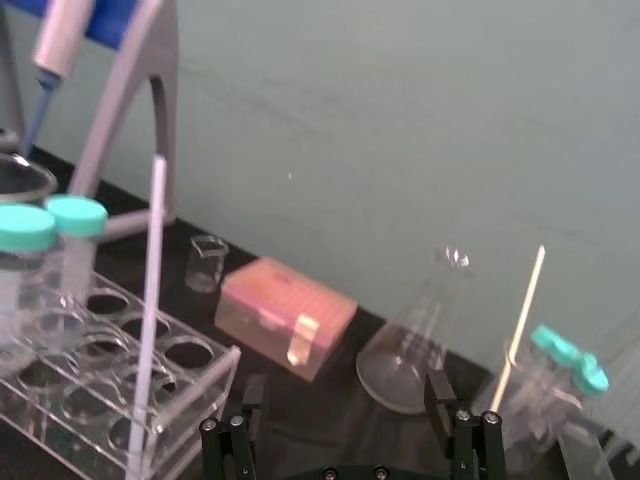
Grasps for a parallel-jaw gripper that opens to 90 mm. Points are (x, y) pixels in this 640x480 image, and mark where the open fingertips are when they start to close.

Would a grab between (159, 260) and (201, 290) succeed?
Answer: No

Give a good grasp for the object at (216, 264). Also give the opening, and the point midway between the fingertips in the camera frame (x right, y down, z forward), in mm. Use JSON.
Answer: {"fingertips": [[176, 261], [231, 273]], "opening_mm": 61, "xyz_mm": [-134, 24, 442]}

